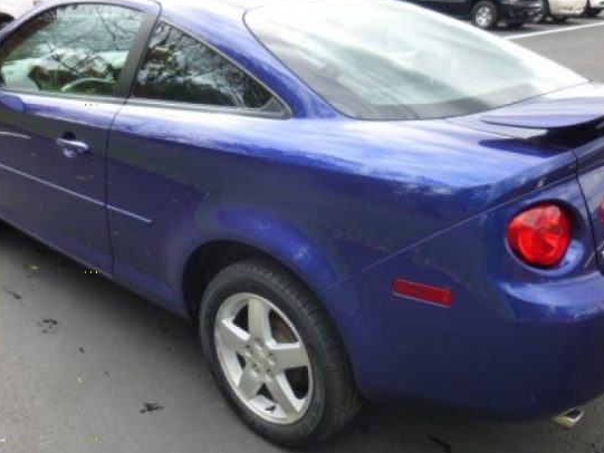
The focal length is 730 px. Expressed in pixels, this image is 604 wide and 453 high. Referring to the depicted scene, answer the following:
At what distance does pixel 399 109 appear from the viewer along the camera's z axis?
2.47 metres

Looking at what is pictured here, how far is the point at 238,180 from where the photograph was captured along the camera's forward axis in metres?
2.49

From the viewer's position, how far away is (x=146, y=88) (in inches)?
117

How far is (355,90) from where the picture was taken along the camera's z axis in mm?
2544

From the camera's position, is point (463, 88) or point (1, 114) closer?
point (463, 88)

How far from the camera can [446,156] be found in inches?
83.3

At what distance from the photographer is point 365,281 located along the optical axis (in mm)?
2185

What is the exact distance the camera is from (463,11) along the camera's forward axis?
19.3 m

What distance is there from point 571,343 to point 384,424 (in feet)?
3.24

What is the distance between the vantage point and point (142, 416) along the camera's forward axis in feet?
9.29

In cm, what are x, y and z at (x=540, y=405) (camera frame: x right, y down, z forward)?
(67, 51, 207)

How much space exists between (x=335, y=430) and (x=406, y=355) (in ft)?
1.56

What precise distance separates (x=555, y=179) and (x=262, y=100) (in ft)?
3.45

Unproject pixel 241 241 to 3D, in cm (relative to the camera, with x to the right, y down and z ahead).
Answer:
(-20, 5, 249)

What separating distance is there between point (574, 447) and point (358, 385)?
0.89 metres

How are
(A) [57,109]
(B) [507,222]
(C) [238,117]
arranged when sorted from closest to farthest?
(B) [507,222]
(C) [238,117]
(A) [57,109]

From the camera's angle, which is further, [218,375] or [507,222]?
[218,375]

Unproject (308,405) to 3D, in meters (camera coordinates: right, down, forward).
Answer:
(0.02, 0.61, 2.49)

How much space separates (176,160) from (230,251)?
15.5 inches

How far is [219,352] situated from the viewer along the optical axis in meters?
2.78

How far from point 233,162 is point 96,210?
3.04 ft

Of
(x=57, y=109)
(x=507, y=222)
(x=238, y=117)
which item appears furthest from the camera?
(x=57, y=109)

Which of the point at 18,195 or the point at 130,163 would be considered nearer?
the point at 130,163
